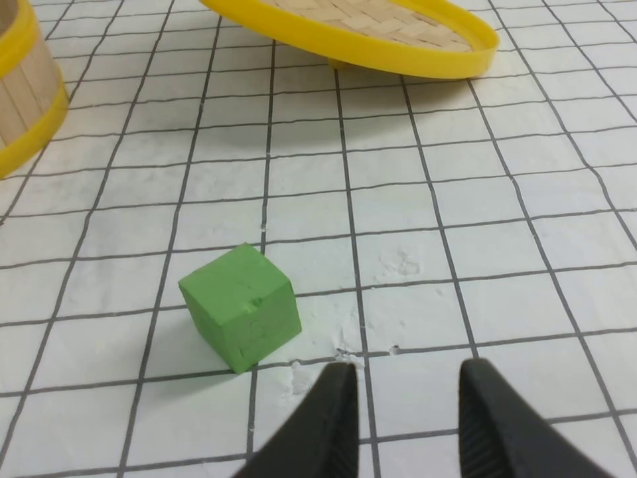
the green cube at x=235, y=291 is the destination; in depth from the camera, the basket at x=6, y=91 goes closer
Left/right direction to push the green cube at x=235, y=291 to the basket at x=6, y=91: left.
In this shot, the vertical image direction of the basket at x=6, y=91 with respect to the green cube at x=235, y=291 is up.
